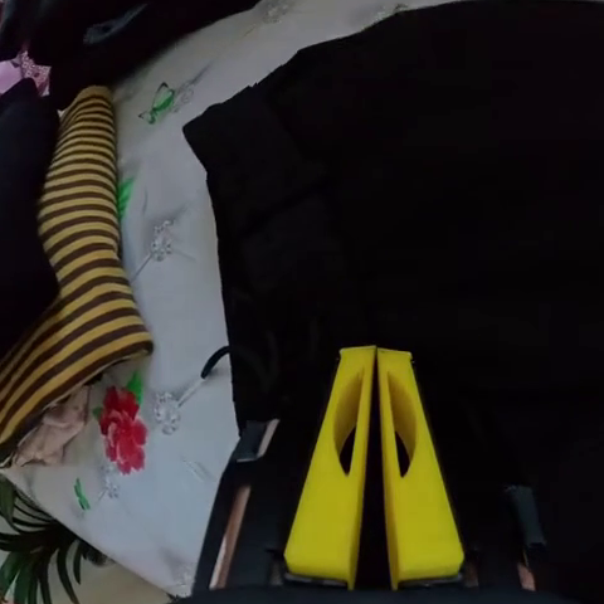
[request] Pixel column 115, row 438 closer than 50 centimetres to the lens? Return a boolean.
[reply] true
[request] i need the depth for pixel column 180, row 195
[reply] 30.3 centimetres
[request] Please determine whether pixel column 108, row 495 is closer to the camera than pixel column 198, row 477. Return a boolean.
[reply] false
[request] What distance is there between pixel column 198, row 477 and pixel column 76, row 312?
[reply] 16.9 centimetres
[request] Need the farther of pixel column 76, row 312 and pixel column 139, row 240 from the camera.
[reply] pixel column 139, row 240
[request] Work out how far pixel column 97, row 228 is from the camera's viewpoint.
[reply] 29.8 centimetres
